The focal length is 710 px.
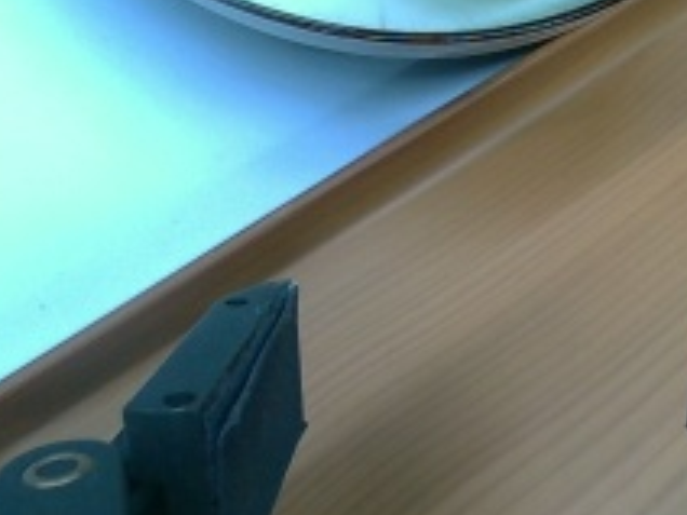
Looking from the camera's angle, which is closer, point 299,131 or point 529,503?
point 529,503

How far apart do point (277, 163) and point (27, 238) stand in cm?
5.4

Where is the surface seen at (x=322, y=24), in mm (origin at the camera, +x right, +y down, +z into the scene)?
(-3, -44, 139)

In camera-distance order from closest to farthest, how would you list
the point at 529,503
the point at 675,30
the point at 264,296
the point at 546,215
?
the point at 264,296
the point at 529,503
the point at 546,215
the point at 675,30

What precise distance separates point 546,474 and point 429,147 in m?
0.07

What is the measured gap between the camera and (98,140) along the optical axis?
0.16m

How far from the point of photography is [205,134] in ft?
0.54

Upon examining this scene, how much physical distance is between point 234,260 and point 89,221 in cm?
3.5

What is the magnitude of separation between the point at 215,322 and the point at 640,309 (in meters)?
0.10

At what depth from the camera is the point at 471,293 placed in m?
0.15

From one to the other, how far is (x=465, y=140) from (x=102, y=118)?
81 millimetres

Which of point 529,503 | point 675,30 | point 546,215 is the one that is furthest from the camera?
point 675,30

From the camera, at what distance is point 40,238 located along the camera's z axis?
0.506 ft

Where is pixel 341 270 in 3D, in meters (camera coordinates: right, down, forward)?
(0.000, 0.003, 0.152)

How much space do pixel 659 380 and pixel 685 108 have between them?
0.236 feet

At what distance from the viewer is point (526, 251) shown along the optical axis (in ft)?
0.51

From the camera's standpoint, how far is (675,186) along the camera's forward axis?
0.16m

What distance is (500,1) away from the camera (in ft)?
0.55

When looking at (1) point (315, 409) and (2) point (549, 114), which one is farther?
(2) point (549, 114)

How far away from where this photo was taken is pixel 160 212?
15.8 centimetres

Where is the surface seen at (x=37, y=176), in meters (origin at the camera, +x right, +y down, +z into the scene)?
(-0.064, -0.017, 0.159)

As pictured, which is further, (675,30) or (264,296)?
(675,30)

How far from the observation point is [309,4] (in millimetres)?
163
